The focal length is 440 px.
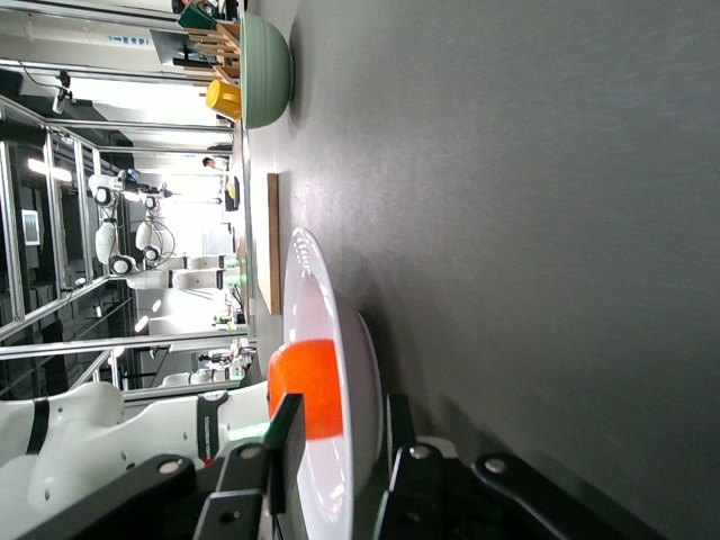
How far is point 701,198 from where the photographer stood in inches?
3.08

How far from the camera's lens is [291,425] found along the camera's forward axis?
14.2 cm

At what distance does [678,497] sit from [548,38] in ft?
0.360

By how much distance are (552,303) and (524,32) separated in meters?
0.077

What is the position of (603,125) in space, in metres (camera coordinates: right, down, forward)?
(0.054, -0.033, 0.098)

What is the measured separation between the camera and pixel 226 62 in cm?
105.7

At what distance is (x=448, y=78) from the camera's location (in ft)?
0.538

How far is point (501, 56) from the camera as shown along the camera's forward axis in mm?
133

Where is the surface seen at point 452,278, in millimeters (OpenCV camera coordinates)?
(34, 3, 167)

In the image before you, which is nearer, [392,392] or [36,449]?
[392,392]

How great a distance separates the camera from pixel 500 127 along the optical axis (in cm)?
13.5

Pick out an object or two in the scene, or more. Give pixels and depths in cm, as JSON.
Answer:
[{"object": "orange", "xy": [311, 378], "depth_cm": 26.7}]

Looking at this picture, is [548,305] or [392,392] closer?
[548,305]

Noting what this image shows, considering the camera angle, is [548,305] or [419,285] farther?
[419,285]

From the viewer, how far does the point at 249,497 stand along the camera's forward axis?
0.307 ft

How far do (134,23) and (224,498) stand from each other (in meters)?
1.570

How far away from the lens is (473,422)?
156mm

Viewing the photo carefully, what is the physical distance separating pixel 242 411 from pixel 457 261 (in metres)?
0.742
